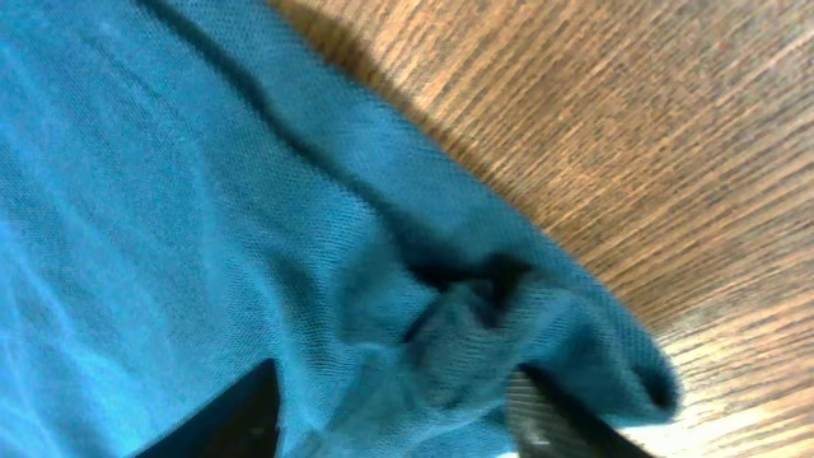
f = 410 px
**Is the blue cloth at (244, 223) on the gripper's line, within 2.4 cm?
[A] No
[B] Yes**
A

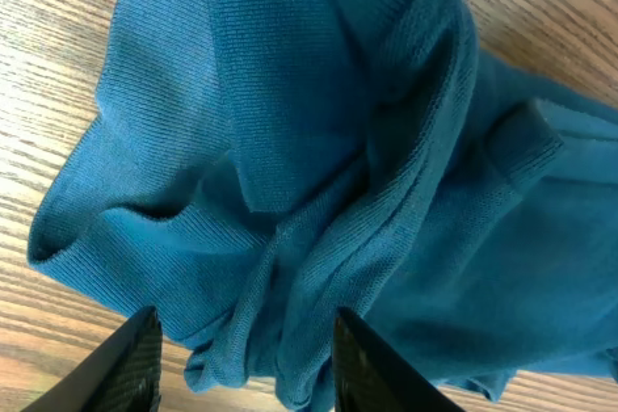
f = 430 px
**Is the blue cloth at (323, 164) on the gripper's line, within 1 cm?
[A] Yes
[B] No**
B

